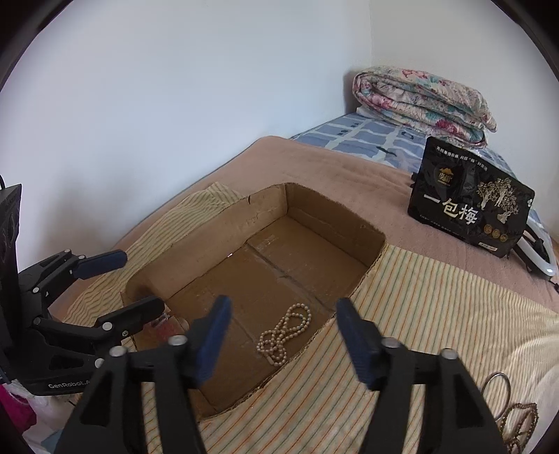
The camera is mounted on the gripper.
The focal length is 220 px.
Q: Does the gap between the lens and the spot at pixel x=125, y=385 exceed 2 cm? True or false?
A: true
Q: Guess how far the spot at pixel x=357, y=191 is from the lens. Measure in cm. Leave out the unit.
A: 38.9
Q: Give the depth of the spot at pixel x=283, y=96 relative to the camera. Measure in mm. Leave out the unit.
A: 563
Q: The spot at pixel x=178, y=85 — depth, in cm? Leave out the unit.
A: 31.1
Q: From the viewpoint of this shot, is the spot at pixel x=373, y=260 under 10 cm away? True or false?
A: false
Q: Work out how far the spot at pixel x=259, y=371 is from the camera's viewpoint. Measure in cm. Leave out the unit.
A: 18.1
